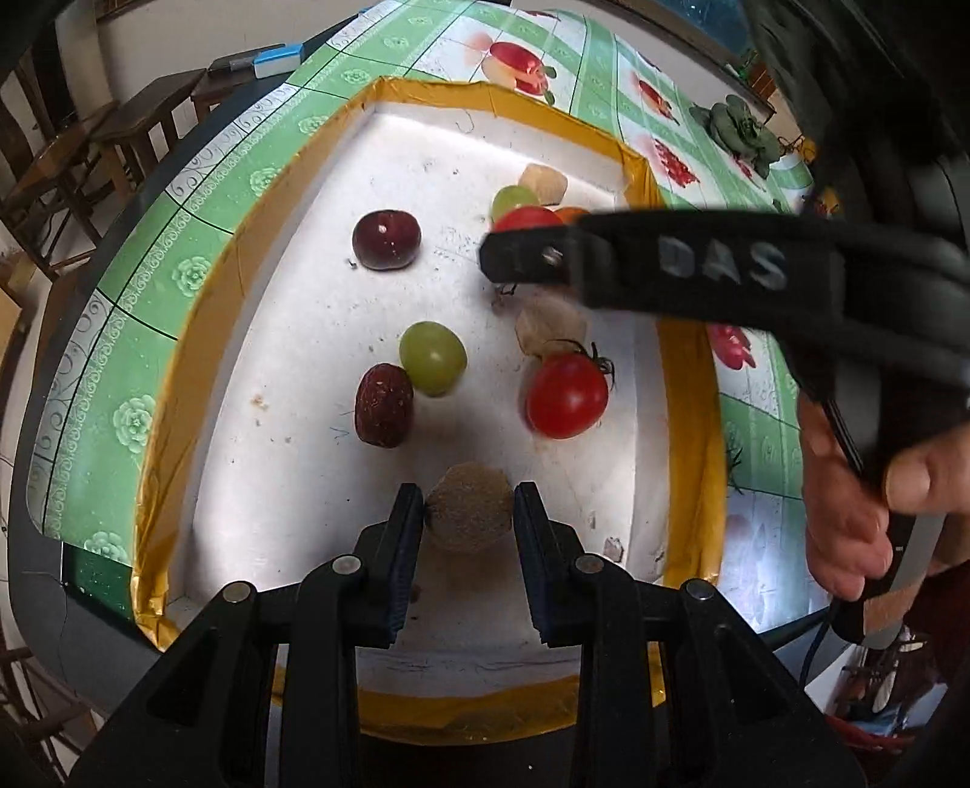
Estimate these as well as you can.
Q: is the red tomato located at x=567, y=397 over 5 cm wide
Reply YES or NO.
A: NO
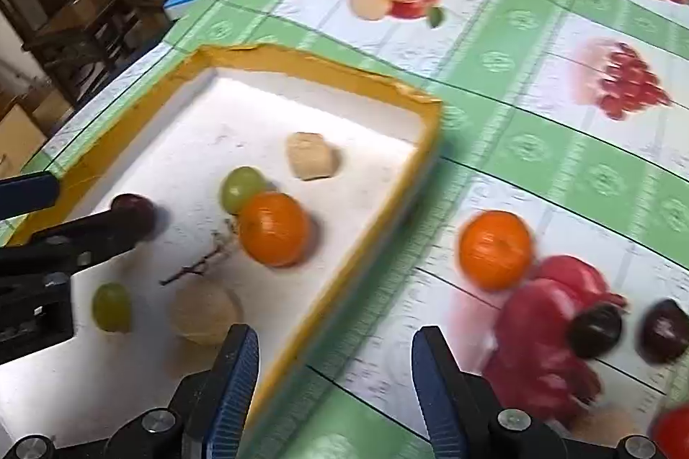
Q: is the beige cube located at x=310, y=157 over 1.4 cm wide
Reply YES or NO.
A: YES
